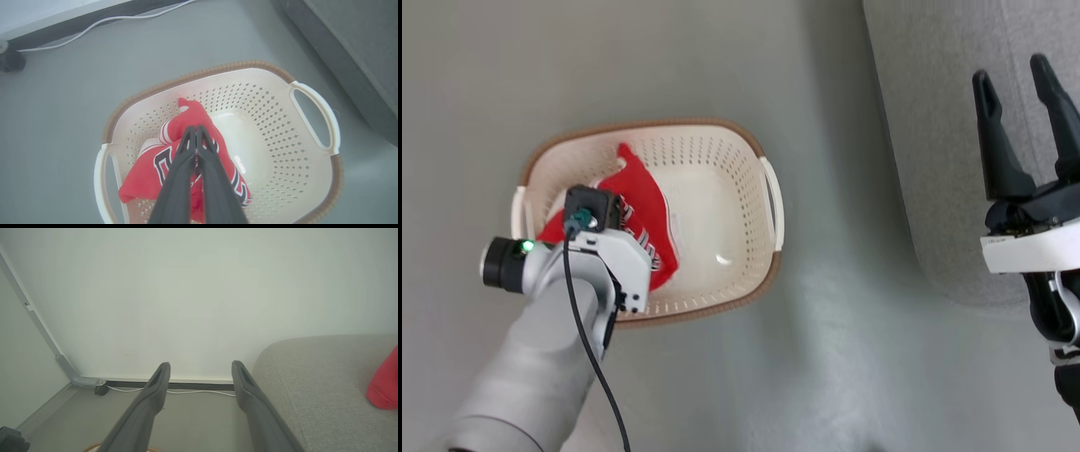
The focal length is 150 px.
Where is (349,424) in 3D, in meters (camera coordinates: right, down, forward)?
(0.192, 0.092, 0.184)

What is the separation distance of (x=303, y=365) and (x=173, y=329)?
46.8 cm

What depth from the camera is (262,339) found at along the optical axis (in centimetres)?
59.1

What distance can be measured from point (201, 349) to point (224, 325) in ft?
0.489

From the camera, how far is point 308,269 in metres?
0.441

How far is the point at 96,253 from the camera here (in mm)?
517

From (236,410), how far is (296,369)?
0.407 meters

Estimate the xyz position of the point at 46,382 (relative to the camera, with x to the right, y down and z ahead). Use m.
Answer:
(-0.746, 0.149, 0.726)

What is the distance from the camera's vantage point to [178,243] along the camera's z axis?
0.465 metres

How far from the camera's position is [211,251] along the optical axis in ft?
1.516

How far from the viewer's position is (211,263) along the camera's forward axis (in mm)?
480

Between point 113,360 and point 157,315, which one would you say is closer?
point 157,315

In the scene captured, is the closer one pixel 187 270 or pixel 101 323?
pixel 187 270

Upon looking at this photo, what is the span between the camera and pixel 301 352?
1.125ft

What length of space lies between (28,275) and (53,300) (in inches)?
5.11

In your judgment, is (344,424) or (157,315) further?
(157,315)

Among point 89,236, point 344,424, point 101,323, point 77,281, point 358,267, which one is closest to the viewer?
point 344,424

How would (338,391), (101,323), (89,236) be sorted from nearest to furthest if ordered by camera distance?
(338,391) → (89,236) → (101,323)

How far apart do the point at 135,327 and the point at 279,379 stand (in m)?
0.579

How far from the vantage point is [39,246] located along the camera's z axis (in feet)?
1.731

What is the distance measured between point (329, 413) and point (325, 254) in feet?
1.485

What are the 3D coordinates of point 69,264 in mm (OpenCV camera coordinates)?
(-478, -326, 550)

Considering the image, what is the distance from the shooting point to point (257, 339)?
593mm
